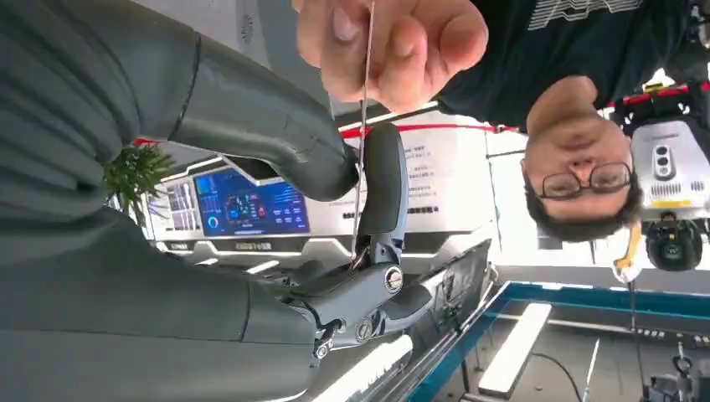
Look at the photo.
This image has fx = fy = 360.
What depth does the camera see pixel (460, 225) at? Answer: From the lens, pixel (460, 225) is about 502.3 cm away.
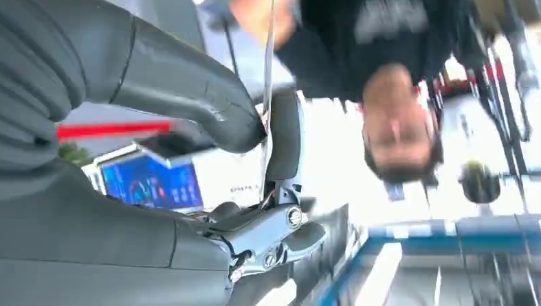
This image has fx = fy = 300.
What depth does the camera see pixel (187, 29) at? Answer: From the lens, pixel (187, 29) is about 134.0 cm away.
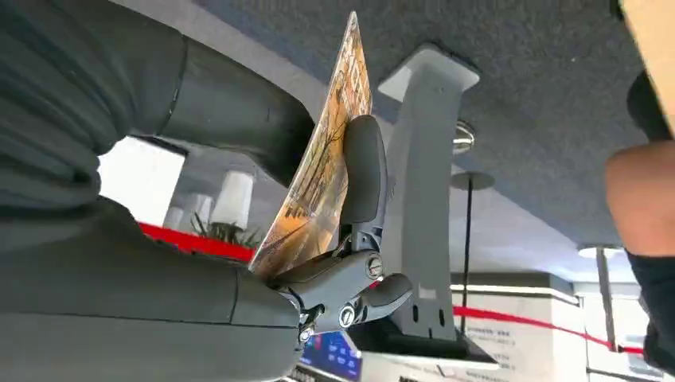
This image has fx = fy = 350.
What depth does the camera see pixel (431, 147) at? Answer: From the lens, pixel (431, 147) is about 123.6 cm away.
